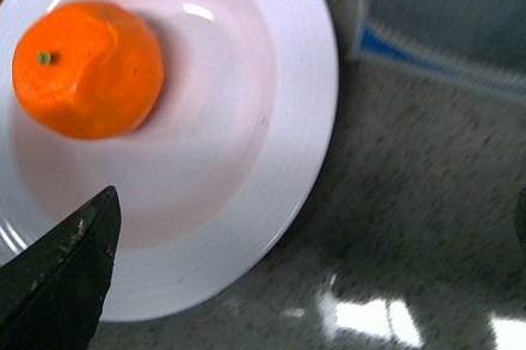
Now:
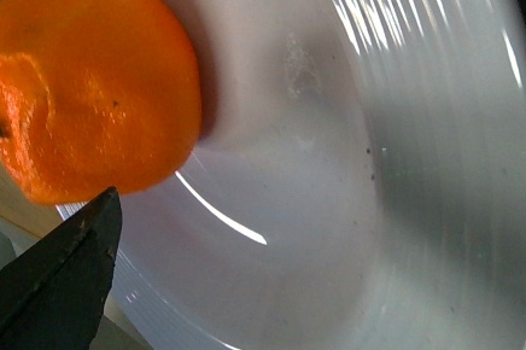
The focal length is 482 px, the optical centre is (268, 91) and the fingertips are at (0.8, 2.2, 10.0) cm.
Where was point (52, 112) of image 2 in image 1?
[107, 58]
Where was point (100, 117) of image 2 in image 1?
[124, 74]
